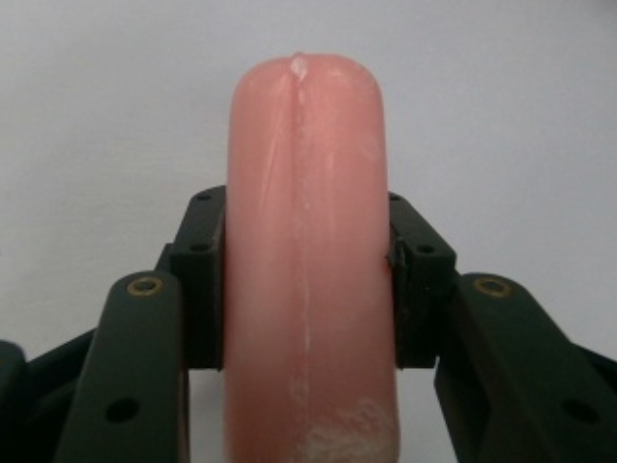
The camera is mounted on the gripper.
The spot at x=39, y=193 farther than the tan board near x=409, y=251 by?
I don't see any tan board in this image.
The spot at x=567, y=307 vs the spot at x=49, y=132: is the first one farther from the camera?
yes
Point to the pink sausage, then give the depth in inches.
x=305, y=261, 3.1 inches
